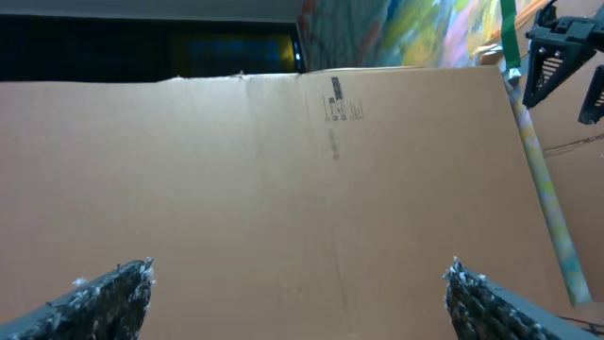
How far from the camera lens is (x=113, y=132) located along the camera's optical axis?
0.653 m

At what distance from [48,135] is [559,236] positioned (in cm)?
137.6

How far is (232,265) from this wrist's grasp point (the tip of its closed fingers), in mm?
593

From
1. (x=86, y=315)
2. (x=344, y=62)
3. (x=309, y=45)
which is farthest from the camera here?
(x=309, y=45)

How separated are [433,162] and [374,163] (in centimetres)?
18.4

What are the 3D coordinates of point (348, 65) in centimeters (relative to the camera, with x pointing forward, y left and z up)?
(212.5, -31.6, 72.6)

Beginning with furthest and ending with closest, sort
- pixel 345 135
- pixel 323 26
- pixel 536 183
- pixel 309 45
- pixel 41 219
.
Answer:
pixel 309 45, pixel 323 26, pixel 536 183, pixel 345 135, pixel 41 219

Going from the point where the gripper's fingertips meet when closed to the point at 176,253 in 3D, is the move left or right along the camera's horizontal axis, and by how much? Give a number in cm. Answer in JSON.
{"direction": "left", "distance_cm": 25.8}

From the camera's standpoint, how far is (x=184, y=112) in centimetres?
70.4

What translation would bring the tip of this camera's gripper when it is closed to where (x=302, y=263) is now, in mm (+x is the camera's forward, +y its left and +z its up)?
(592, 0, -174)

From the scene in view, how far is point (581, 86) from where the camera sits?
2.753 feet

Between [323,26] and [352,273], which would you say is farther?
[323,26]

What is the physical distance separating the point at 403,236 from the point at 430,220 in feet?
0.313

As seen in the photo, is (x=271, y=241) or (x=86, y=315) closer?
(x=86, y=315)

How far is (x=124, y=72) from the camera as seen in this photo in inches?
101.19

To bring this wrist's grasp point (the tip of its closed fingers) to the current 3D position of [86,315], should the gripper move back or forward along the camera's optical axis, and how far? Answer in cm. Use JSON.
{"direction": "back", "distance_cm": 2.8}

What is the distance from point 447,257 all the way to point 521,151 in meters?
0.450

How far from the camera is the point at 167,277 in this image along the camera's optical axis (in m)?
0.607

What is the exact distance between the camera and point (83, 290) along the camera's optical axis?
7.0cm

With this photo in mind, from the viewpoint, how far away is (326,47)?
2462mm

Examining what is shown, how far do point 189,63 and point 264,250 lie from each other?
100.07 inches

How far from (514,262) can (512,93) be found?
534mm

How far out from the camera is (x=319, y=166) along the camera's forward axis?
758mm

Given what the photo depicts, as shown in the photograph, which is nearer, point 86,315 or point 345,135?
point 86,315

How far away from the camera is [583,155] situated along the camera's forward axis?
856 mm

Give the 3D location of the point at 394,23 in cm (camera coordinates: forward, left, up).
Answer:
(160.1, -47.7, 77.2)

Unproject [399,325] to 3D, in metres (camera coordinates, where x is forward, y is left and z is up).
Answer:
(0.711, -0.225, -0.362)
